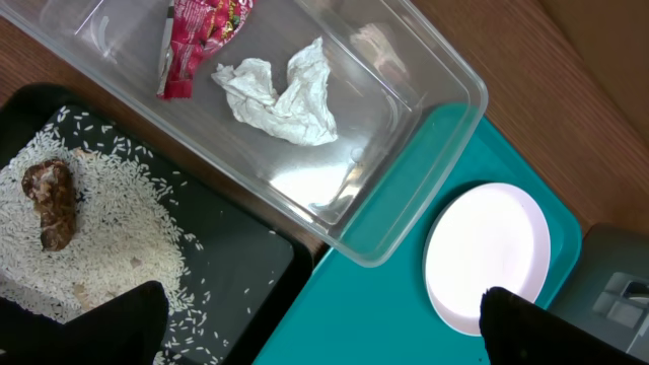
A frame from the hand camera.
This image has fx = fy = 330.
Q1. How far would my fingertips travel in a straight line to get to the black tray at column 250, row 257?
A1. Roughly 24.8 cm

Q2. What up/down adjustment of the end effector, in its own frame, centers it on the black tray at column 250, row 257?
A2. Down by 13.8 cm

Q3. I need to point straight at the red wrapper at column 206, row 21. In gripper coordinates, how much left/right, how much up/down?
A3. Left by 10.1 cm, up by 7.3 cm

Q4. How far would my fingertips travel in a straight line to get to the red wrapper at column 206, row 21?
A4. Roughly 26.9 cm

